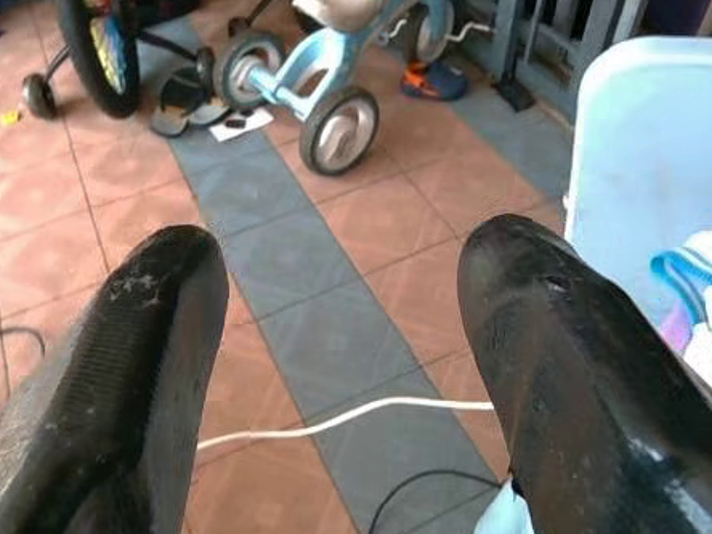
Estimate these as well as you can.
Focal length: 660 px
- Which is farther out, the surface at (648, 109) or the surface at (457, 56)?
1. the surface at (648, 109) 2. the surface at (457, 56)
- 2.
- Between the surface at (303, 149) and the surface at (68, 23), what's the distance?
1. 47 cm 2. 22 cm 3. 104 cm
- 1.
- Tell me if the surface at (8, 292) is beyond 80 cm from the camera.
1. Yes 2. No
- 1.
- Checking: how far is the surface at (656, 52) from my camera right now?
1. 36 cm 2. 17 cm
- 1.
